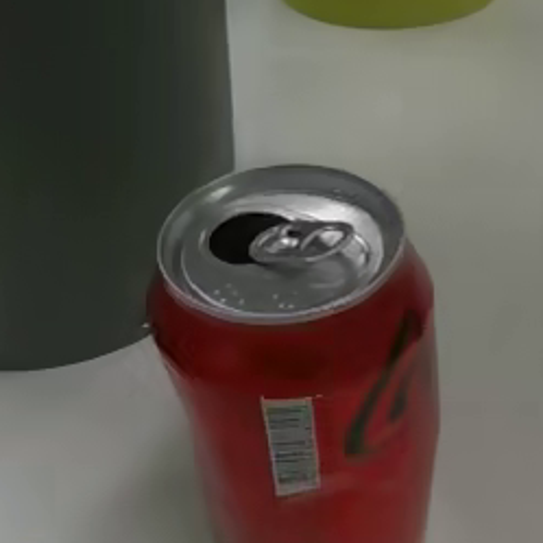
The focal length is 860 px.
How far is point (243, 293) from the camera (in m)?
0.178
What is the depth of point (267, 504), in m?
0.206
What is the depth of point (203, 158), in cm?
32.2
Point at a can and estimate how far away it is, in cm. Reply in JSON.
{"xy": [295, 395], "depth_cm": 17.7}
